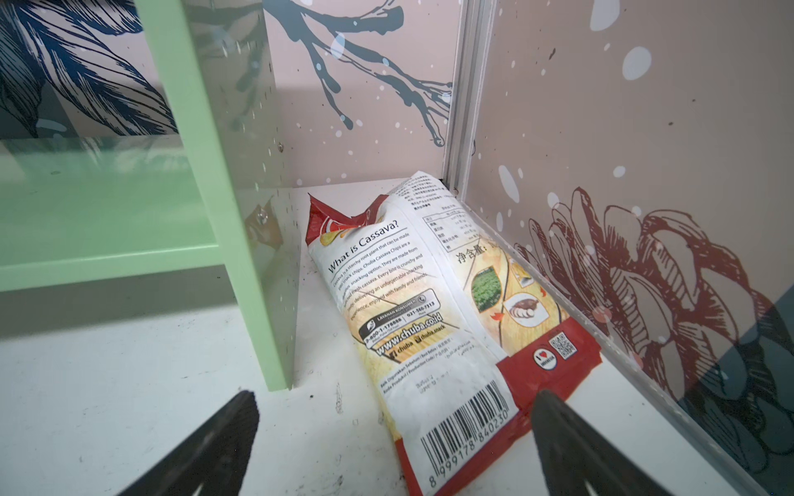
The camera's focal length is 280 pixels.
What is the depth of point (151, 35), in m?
0.086
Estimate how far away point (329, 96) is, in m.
0.446
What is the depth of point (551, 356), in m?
0.207
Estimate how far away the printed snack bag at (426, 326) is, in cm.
22.3
